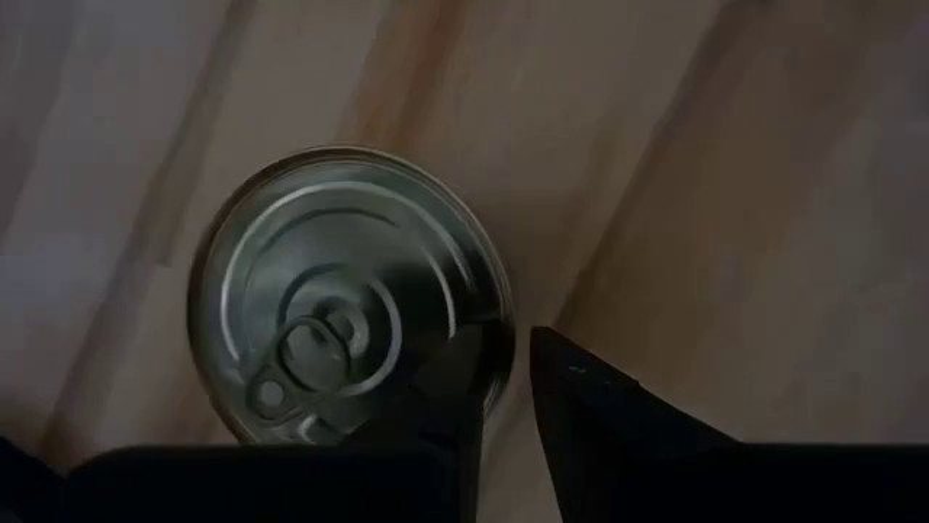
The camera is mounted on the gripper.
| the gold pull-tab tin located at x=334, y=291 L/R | Left |
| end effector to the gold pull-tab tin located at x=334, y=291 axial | 0.005 metres |
